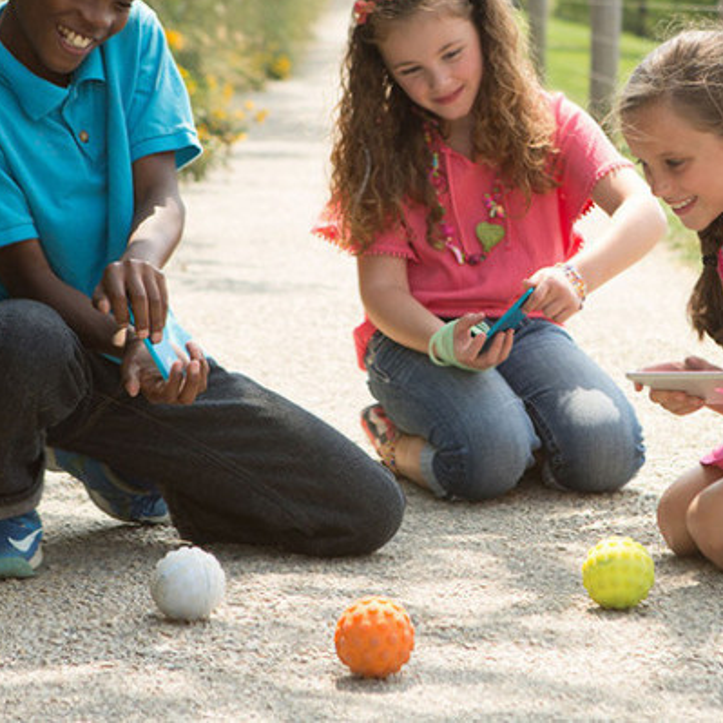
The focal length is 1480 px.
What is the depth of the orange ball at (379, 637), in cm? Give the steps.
Edges: (374, 595), (374, 679)
Real size ≈ 13.3 cm
Size in pixels = 679 − 595 = 84 px
Depth = focal length × real size / size in pixels = 1480 × 13.3 / 84 = 234.3 cm
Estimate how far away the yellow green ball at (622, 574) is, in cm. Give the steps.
Edges: (618, 537), (618, 611)
Real size ≈ 13.3 cm
Size in pixels = 611 − 537 = 74 px
Depth = focal length × real size / size in pixels = 1480 × 13.3 / 74 = 266.0 cm
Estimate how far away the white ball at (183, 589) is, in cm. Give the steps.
Edges: (188, 546), (188, 622)
Real size ≈ 13.4 cm
Size in pixels = 622 − 546 = 76 px
Depth = focal length × real size / size in pixels = 1480 × 13.4 / 76 = 260.9 cm
